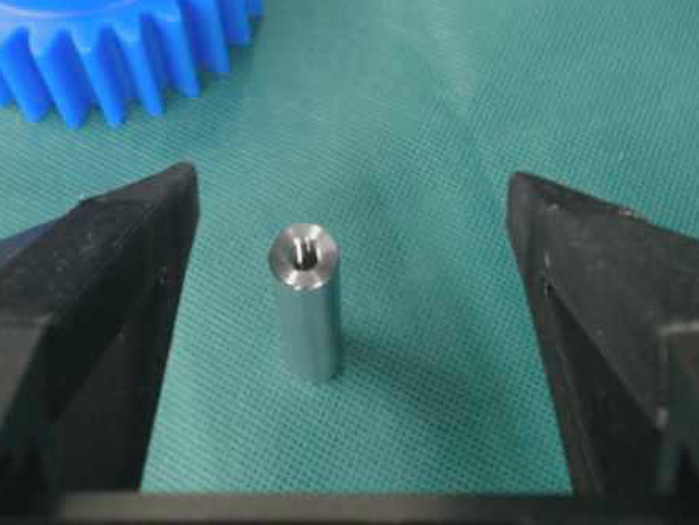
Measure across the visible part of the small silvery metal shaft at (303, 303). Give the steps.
Real span ≈ 1.1 cm
Edges: (278, 303), (340, 303)
Apparent span = 340 - 278 = 62 px
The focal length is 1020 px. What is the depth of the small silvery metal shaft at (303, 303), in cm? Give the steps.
Depth = focal length × real span / apparent span = 1020 × 1.1 / 62 = 18.1 cm
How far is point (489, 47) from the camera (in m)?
0.247
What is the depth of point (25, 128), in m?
0.236
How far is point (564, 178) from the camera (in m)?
0.229
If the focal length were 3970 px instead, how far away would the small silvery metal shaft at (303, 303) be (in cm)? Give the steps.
Depth = focal length × real span / apparent span = 3970 × 1.1 / 62 = 70.4 cm
